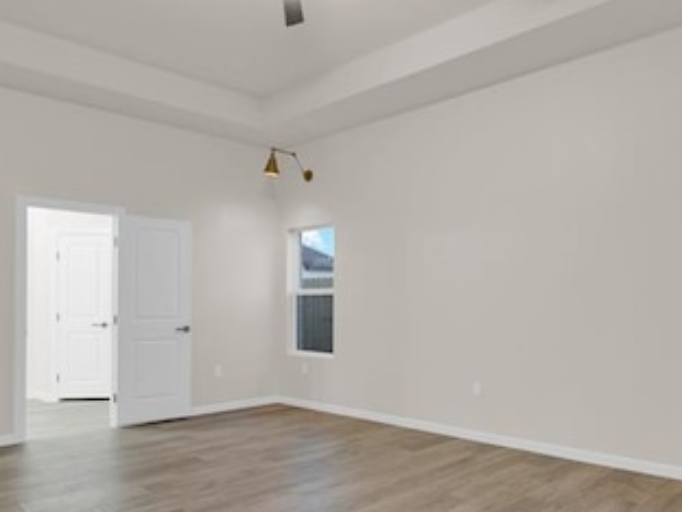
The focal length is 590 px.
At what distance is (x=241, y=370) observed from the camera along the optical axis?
6918 mm

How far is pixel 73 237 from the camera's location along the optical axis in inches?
326

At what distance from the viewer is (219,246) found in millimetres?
6873

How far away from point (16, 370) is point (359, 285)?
123 inches

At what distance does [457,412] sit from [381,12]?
130 inches

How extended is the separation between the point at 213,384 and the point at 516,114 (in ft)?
14.0

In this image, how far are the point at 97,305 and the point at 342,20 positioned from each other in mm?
5351

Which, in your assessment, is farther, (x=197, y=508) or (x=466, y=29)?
(x=466, y=29)

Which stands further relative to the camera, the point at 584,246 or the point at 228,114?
the point at 228,114

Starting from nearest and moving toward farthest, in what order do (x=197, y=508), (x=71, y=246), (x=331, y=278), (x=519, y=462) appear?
(x=197, y=508) → (x=519, y=462) → (x=331, y=278) → (x=71, y=246)

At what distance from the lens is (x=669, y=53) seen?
3827mm

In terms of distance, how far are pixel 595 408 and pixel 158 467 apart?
3231mm

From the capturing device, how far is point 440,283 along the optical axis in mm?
5317

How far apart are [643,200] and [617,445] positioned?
68.5 inches

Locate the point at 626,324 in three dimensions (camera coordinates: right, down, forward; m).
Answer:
(2.02, 0.49, 3.90)

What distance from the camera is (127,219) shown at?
620cm

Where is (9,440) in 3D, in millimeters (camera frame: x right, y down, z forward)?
(-2758, 1592, 5309)

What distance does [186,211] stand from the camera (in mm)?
6642

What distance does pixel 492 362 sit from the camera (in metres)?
4.79

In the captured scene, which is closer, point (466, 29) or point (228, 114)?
point (466, 29)

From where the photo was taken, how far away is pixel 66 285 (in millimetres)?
8259

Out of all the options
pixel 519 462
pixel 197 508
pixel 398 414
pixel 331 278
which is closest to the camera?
pixel 197 508

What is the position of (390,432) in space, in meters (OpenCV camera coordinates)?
(0.47, 1.63, 5.31)
